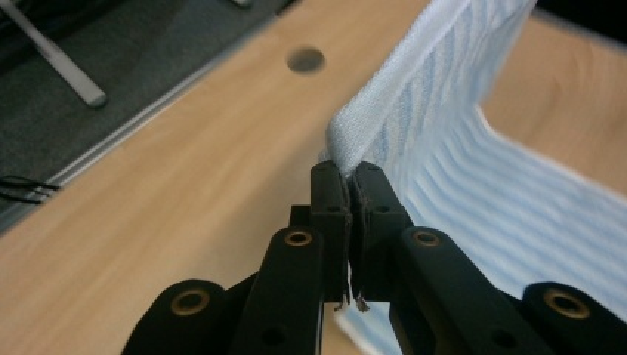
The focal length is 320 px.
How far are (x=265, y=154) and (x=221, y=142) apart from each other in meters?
0.055

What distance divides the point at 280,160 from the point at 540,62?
0.341 meters

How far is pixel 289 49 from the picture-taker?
42.5cm

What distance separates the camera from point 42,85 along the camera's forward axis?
1.298m

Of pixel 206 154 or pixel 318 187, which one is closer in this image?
pixel 318 187

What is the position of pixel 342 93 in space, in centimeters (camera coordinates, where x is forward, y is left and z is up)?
(38.7, -3.4, 10.1)

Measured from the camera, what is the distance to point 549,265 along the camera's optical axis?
28.6 centimetres

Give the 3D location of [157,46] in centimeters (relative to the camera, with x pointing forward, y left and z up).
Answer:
(136.1, 66.7, 56.0)

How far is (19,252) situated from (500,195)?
1.577 ft

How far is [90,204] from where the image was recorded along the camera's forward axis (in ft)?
1.100

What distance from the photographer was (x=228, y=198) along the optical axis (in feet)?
1.090

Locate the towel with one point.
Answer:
(392, 111)

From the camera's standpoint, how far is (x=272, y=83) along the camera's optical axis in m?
0.399

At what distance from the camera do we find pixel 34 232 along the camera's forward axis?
1.065 feet

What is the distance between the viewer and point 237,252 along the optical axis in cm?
30.7

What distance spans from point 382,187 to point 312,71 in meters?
0.339

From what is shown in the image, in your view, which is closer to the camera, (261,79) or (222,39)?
(261,79)

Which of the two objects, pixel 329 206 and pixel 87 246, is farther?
pixel 87 246
